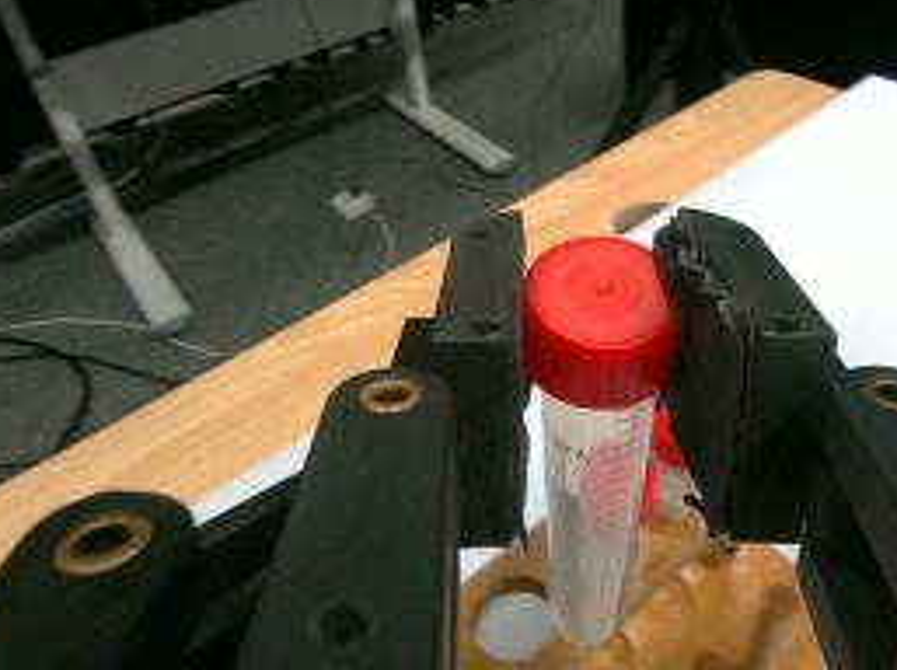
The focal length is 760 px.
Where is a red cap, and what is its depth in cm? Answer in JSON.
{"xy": [602, 333], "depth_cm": 8.4}
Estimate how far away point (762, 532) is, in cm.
8.0
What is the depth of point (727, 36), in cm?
153.8
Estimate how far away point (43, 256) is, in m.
1.583
